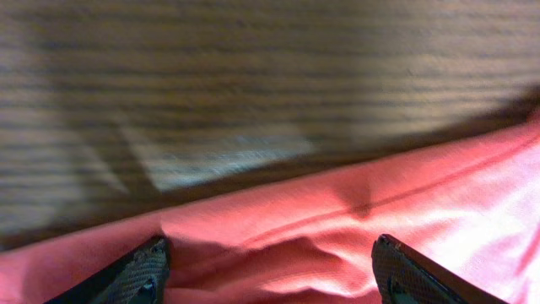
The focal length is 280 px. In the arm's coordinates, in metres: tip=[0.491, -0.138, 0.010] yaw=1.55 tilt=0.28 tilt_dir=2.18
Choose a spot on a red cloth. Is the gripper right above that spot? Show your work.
Red cloth: at (338, 228)
Where the gripper would land: (263, 232)
Gap right in the picture ~ 0.032 m
Gap up in the picture ~ -0.002 m
Picture right, in the arm's axes = (cos(yaw), sin(yaw)) = (cos(1.55), sin(1.55)) = (0.021, 1.000)
Picture up, in the arm's axes = (-sin(yaw), cos(yaw)) = (-1.000, 0.021)
Move = gap right * picture right + gap up * picture up = 0.032 * (0.021, 1.000) + (-0.002) * (-1.000, 0.021) = (0.003, 0.032) m
New position = tip + move = (0.491, -0.138) + (0.003, 0.032) = (0.494, -0.106) m
Length of the move = sqrt(0.003**2 + 0.032**2) = 0.032 m
Lined up (within 0.02 m)? 0.032 >= 0.02, so no
